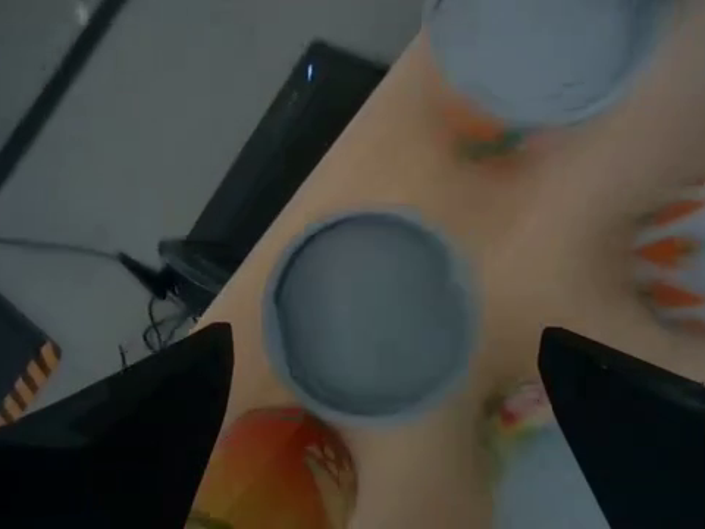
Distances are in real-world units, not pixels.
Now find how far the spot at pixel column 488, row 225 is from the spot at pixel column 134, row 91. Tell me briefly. I'd say 122.5cm.
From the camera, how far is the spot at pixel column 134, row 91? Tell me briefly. It's 117.0cm away.
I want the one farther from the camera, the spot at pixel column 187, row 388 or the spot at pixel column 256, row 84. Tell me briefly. Probably the spot at pixel column 256, row 84.
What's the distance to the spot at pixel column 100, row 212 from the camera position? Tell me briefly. I'd say 118.8cm.
